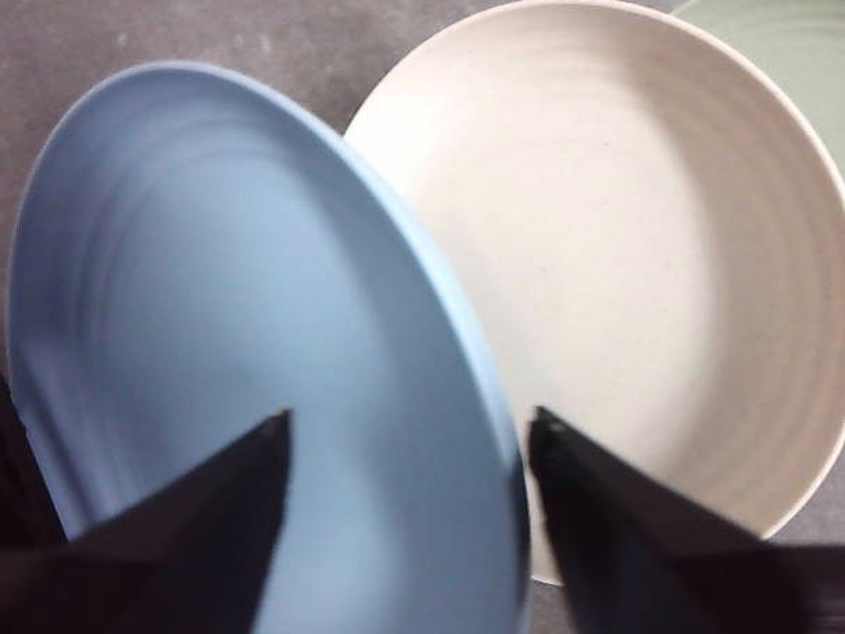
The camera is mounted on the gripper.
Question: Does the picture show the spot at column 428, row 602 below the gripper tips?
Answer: yes

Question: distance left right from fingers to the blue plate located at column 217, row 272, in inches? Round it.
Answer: left: 2 in

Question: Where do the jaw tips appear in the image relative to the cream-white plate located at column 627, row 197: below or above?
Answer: below

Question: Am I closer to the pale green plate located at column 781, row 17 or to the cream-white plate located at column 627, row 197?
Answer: the cream-white plate

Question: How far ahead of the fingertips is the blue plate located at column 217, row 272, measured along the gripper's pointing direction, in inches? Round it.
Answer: 2 in

